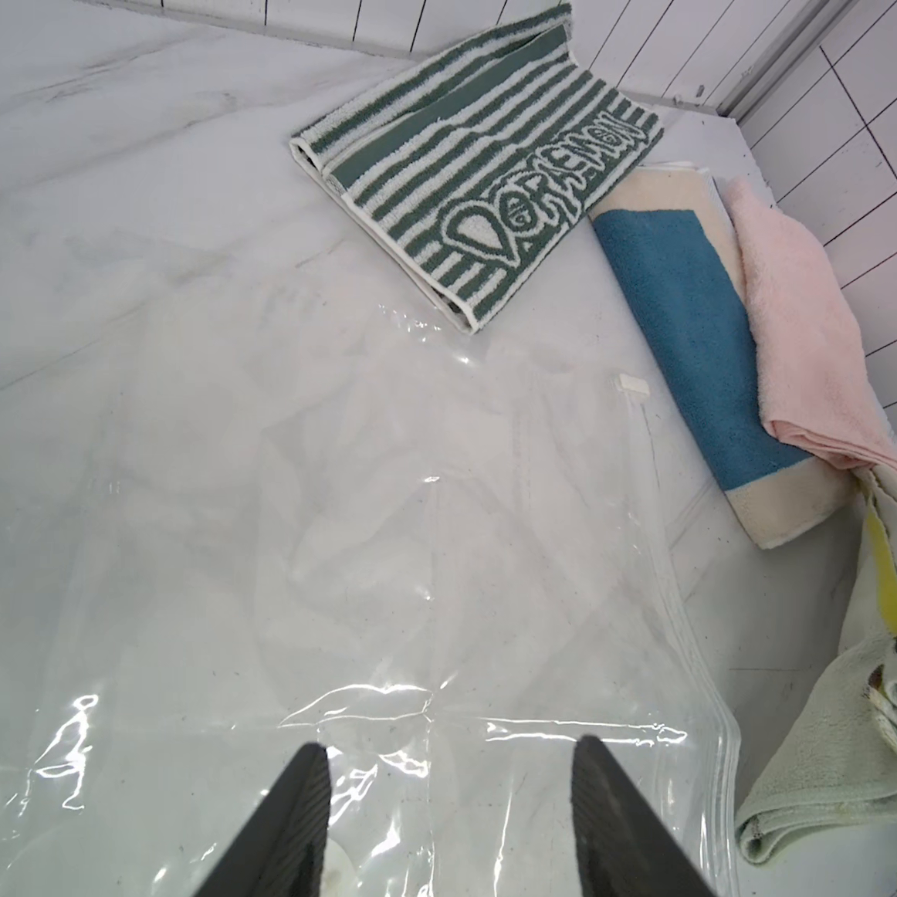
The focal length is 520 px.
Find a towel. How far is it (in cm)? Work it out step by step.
Position in the image: (469, 159)
Edge pixels: (416, 66), (570, 226)
Size in the image = √((570 - 416)² + (226 - 66)²) = 222 px
True size ≈ 17.8 cm
Depth = focal length × true size / size in the image = 520 × 17.8 / 222 = 41.7 cm
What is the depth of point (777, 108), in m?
0.627
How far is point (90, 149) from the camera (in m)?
0.307
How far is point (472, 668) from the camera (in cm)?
29.9
